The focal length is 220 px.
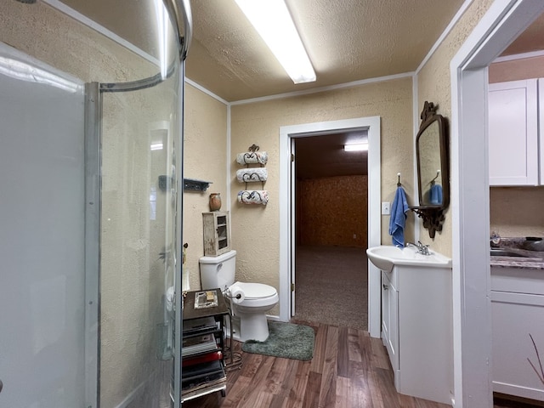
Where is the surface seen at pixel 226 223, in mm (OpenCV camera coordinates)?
(-462, 203, 2225)

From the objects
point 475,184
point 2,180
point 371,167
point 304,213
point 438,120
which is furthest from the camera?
point 304,213

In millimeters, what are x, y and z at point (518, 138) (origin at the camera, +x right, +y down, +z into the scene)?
(1575, -420, 1396)

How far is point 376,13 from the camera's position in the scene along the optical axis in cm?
123

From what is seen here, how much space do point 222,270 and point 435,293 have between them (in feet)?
5.21

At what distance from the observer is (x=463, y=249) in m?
1.14

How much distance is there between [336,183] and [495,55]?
4.95m

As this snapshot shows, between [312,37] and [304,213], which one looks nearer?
[312,37]

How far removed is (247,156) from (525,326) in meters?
2.23

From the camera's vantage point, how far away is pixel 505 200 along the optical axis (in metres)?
1.58

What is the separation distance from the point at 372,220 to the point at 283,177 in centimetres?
91

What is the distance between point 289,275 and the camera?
218 cm

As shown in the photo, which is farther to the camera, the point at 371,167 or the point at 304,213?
the point at 304,213

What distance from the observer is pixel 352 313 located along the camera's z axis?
7.61 feet

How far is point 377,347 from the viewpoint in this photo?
177cm

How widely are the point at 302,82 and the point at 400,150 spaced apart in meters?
1.02

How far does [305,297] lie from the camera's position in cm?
274

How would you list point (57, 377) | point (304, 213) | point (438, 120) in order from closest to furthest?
1. point (57, 377)
2. point (438, 120)
3. point (304, 213)

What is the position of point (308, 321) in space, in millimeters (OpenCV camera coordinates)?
(357, 1165, 2166)

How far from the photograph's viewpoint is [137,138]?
0.99 meters

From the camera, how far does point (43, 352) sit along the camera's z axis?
83 cm

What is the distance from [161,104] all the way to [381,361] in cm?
215
